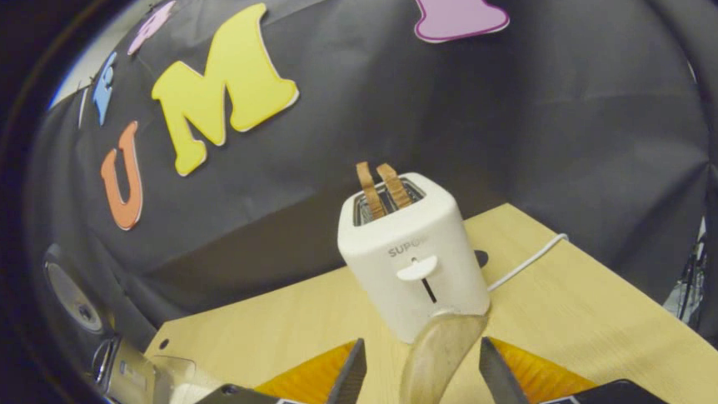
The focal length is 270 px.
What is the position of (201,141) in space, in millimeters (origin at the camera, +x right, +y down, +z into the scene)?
(-335, -156, 495)

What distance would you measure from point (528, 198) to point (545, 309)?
287mm

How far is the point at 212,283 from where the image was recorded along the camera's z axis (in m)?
0.629

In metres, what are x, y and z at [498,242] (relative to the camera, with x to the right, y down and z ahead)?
(0.212, 0.066, 0.374)

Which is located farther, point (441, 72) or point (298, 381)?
point (441, 72)

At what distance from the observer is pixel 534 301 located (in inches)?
9.24

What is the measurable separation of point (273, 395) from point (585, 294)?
0.306 meters

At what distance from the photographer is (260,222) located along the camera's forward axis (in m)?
0.526

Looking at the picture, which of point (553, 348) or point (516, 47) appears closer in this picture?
point (553, 348)

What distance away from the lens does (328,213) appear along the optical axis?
1.622 ft

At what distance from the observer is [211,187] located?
1.722ft

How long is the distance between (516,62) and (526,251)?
0.344 m

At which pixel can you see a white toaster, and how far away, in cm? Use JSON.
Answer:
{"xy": [407, 258], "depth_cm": 22.3}

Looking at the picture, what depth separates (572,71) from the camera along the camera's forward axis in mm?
305

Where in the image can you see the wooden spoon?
[433,371]

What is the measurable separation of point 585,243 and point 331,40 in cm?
61.8

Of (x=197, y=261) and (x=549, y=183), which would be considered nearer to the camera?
(x=549, y=183)

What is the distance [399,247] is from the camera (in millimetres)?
222

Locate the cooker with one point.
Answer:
(128, 376)

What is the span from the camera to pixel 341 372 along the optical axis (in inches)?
3.86
